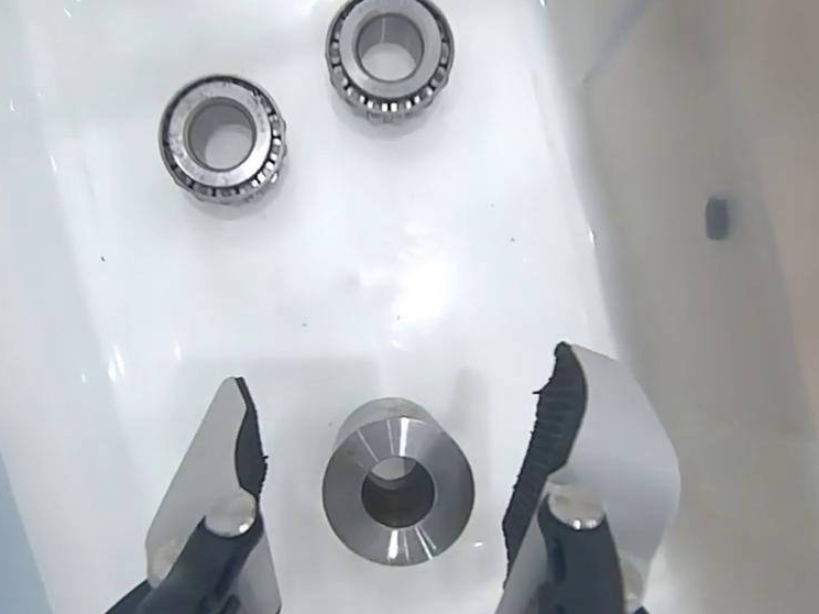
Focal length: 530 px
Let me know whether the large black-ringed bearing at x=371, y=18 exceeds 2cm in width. Yes
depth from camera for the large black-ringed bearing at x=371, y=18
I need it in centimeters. About 15.5cm
